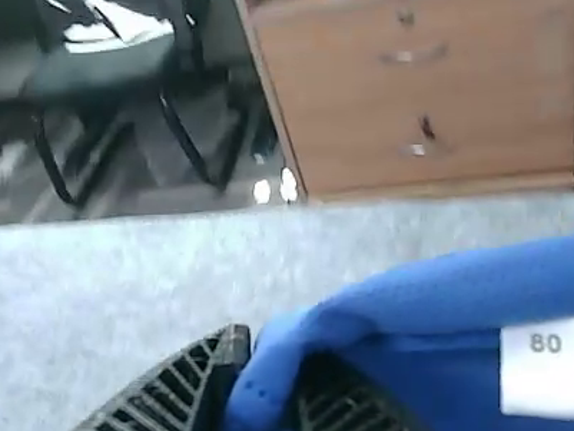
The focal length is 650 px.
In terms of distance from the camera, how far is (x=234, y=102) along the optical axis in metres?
1.94

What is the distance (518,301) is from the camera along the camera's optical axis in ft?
0.38

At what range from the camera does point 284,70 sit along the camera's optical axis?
1.07m

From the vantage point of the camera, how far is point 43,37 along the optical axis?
167.1 cm

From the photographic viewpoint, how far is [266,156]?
1.74m

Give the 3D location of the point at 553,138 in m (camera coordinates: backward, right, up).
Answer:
(-1.089, 0.439, 0.127)

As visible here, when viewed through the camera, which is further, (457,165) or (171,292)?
(457,165)

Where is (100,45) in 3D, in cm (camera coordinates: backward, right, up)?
(-162.3, -46.0, 42.0)

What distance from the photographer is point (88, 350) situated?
1.293 ft

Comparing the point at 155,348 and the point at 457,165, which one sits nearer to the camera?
the point at 155,348

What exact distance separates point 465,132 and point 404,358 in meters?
1.03

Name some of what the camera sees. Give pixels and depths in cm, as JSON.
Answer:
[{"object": "white size tag", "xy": [548, 367], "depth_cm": 11.4}]

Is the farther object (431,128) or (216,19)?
(216,19)

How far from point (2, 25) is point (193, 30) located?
2.319 ft

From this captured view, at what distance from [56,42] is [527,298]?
1727 millimetres

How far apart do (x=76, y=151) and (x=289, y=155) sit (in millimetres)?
1024

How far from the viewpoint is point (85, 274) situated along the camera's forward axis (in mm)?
450

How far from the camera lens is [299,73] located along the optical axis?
1.07 m
